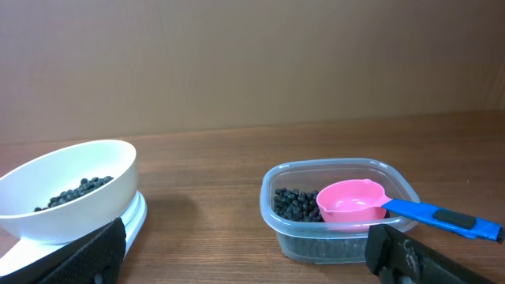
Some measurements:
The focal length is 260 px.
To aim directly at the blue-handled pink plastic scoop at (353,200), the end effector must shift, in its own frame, down.
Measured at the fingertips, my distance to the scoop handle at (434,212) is 19.2 cm.
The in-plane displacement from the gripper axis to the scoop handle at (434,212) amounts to 15.1 cm right and 6.9 cm down.
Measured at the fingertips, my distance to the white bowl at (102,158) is 37.7 cm.
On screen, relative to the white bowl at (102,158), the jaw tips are lower.
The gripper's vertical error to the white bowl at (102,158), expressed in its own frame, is 11.7 cm down.
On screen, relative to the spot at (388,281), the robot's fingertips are higher.
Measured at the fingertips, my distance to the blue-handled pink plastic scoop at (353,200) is 23.5 cm.
